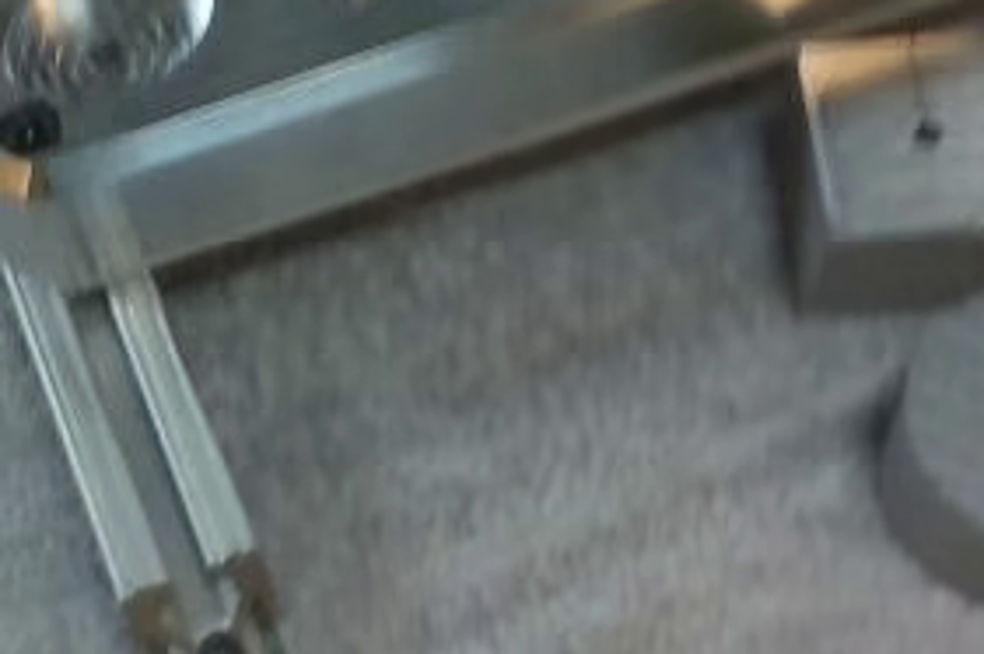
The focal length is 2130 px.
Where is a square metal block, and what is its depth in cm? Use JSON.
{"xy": [922, 183], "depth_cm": 36.2}
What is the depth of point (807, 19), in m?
0.377
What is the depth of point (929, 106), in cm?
36.9
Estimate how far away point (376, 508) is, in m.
0.374
